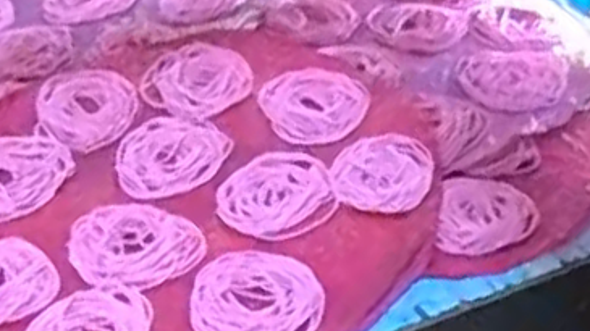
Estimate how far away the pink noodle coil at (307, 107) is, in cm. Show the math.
Opposite edges: (258, 104), (370, 104)
Actual size ≈ 7.9 cm
Size in the image = 370 − 258 = 112 px
Focal length ≈ 950 px
Distance from the camera = focal length × actual size ÷ size in the image = 950 × 7.9 ÷ 112 = 67.0 cm
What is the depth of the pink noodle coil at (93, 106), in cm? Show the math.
Opposite edges: (35, 104), (139, 104)
Actual size ≈ 7.5 cm
Size in the image = 139 − 35 = 104 px
Distance from the camera = focal length × actual size ÷ size in the image = 950 × 7.5 ÷ 104 = 68.5 cm
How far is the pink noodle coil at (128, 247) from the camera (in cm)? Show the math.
Opposite edges: (68, 240), (205, 253)
Actual size ≈ 8.3 cm
Size in the image = √((205 − 68)² + (253 − 240)²) = 138 px
Distance from the camera = focal length × actual size ÷ size in the image = 950 × 8.3 ÷ 138 = 57.1 cm
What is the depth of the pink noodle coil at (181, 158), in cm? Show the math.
Opposite edges: (116, 174), (232, 141)
Actual size ≈ 8.2 cm
Size in the image = √((232 − 116)² + (174 − 141)²) = 121 px
Distance from the camera = focal length × actual size ÷ size in the image = 950 × 8.2 ÷ 121 = 64.4 cm
